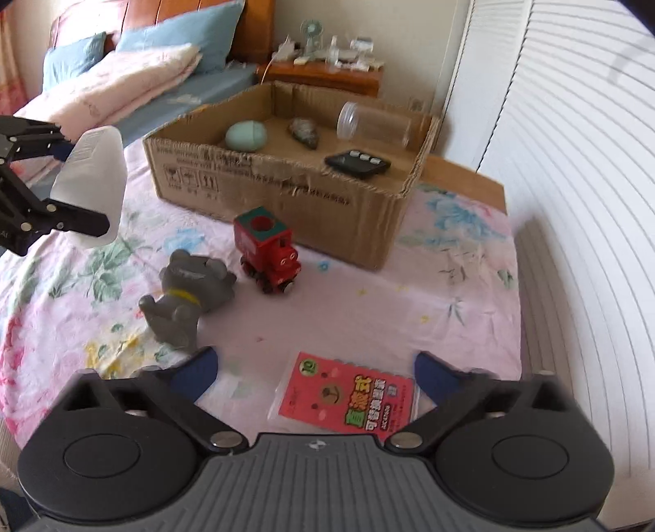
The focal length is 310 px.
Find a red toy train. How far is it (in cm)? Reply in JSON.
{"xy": [269, 259], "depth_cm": 20.8}
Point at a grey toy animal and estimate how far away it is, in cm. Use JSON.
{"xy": [196, 283], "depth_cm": 18.9}
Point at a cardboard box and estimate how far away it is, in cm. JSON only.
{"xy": [348, 218], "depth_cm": 21.8}
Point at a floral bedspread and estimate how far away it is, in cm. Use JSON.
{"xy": [444, 294], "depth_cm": 24.0}
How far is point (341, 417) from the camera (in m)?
0.17
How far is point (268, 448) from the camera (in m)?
0.05
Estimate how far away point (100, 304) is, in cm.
21.1
